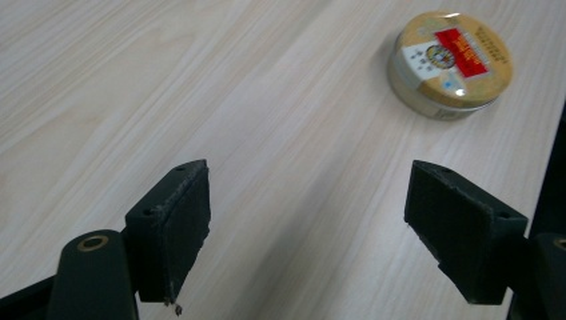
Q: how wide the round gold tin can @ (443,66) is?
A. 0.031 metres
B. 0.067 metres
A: B
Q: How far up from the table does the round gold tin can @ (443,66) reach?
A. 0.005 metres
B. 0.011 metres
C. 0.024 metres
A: C
